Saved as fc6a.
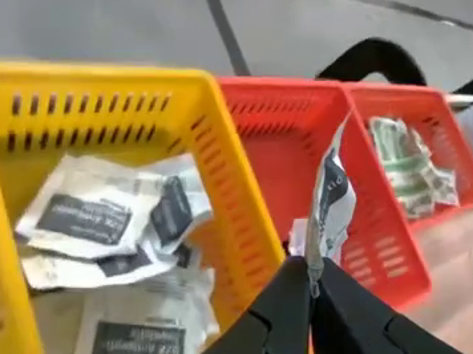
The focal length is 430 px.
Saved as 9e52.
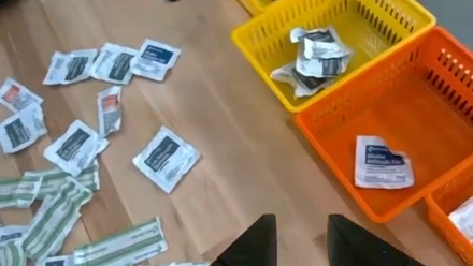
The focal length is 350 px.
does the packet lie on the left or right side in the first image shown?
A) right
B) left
B
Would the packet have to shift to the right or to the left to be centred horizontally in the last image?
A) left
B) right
A
